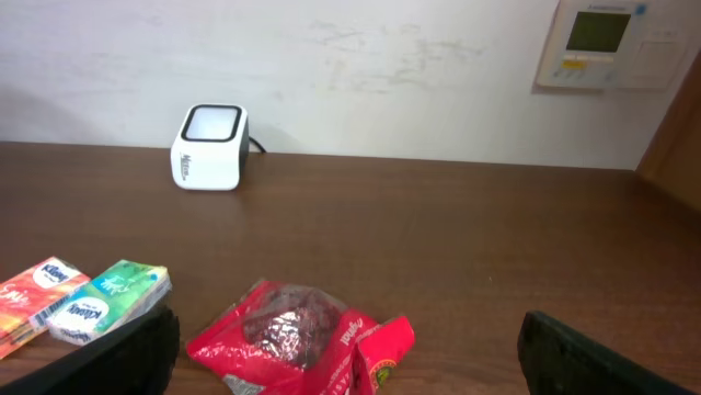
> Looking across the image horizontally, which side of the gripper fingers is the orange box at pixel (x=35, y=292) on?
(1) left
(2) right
(1) left
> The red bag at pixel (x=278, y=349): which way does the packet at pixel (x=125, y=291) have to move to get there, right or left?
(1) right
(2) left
(1) right
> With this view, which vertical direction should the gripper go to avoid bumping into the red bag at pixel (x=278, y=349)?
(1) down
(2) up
(2) up
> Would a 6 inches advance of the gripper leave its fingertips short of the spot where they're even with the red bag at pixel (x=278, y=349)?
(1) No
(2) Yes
(1) No
